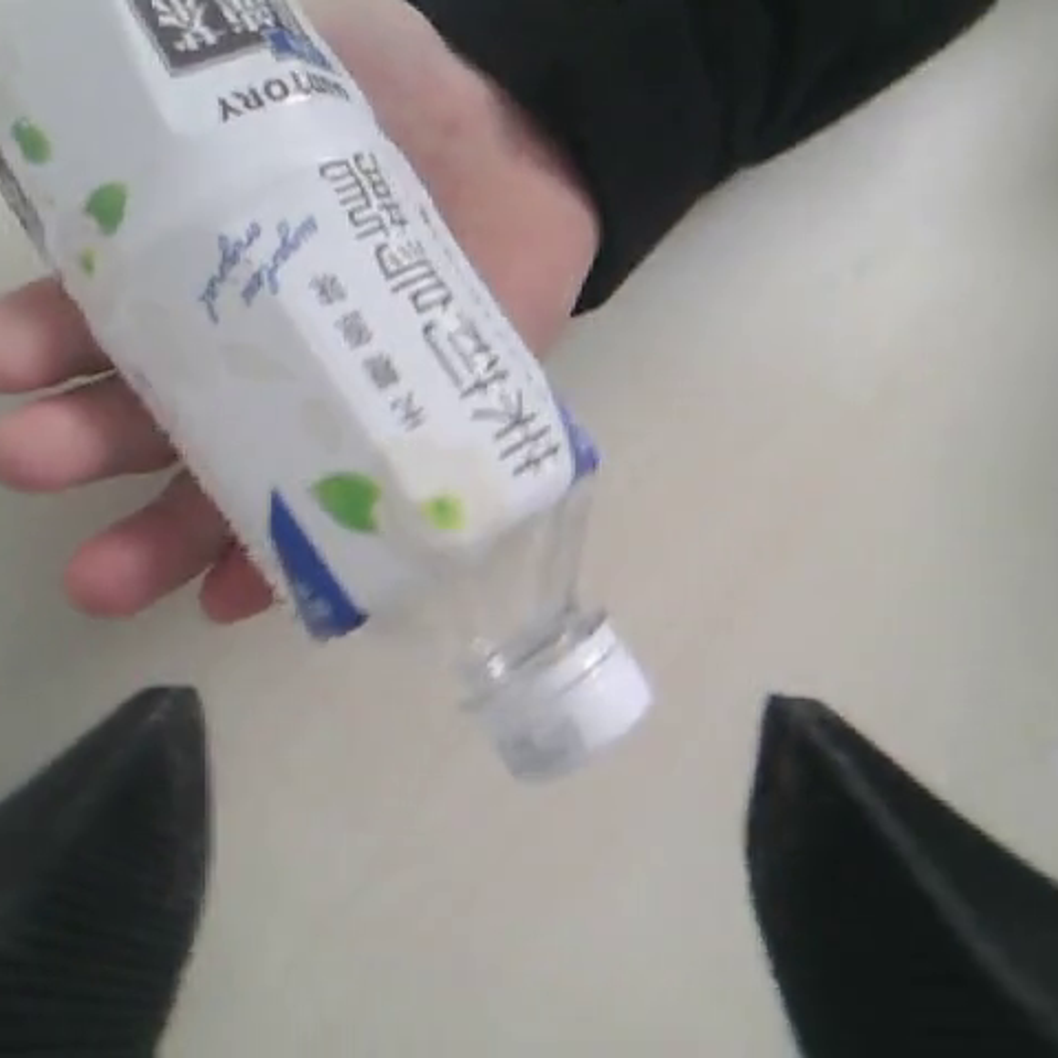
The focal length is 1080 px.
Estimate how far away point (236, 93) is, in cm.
12.6
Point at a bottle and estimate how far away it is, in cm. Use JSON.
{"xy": [336, 331], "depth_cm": 12.5}
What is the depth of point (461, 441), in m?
0.128
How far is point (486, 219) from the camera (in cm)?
20.5
